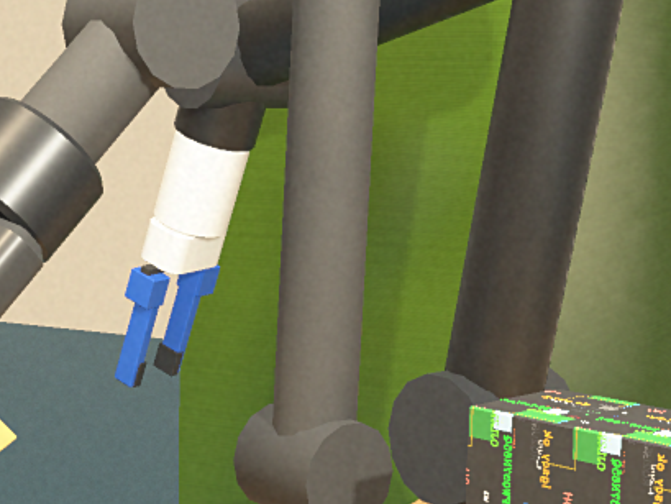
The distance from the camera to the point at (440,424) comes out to 103.4 centimetres.
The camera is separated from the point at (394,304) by 149.1 centimetres.
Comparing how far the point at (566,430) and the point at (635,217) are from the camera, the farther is the point at (635,217).
